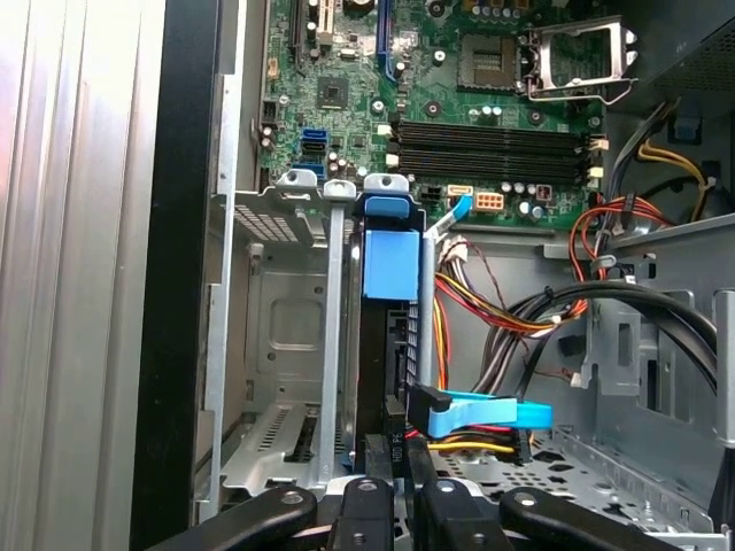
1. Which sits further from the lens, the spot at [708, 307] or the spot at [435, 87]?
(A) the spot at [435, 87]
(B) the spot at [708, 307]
(A) the spot at [435, 87]
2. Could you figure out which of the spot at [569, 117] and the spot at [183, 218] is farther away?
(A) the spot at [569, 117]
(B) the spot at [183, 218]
(A) the spot at [569, 117]
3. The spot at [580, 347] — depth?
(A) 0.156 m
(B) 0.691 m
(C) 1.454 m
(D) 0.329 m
(D) 0.329 m
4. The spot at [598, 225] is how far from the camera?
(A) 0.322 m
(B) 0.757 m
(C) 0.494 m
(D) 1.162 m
(A) 0.322 m
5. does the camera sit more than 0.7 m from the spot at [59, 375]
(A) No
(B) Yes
(A) No
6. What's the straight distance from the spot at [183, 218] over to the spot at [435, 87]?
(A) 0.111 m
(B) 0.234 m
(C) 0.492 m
(B) 0.234 m
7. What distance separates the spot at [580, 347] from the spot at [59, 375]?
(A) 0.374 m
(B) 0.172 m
(A) 0.374 m
